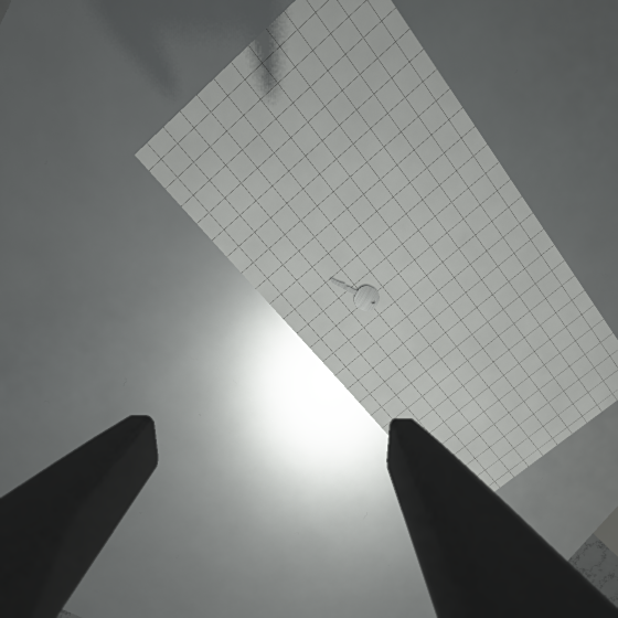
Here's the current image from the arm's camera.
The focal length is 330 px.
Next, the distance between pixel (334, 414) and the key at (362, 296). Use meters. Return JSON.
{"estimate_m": 0.150}
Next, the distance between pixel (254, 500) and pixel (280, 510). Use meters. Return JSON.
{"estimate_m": 0.037}
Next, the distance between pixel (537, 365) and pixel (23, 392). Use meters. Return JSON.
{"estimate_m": 0.609}
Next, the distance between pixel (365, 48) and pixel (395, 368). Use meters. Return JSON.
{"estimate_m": 0.340}
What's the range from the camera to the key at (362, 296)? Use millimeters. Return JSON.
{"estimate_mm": 369}
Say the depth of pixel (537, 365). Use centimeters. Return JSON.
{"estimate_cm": 40.0}
